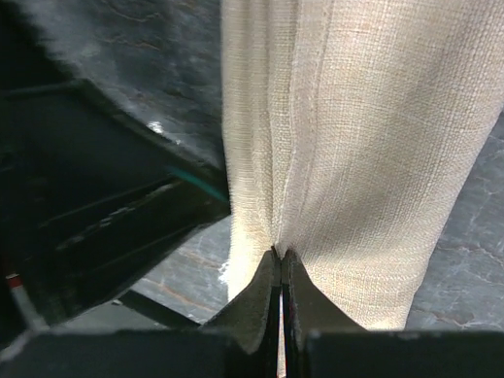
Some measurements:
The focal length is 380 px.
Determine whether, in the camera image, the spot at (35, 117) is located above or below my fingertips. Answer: The spot at (35, 117) appears above the fingertips in the camera image.
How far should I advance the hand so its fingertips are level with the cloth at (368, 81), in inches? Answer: I'd say 1.2 inches.
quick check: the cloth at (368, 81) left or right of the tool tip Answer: Easy: right.
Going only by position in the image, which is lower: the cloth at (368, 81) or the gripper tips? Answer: In the image, the gripper tips appear lower than the cloth at (368, 81).
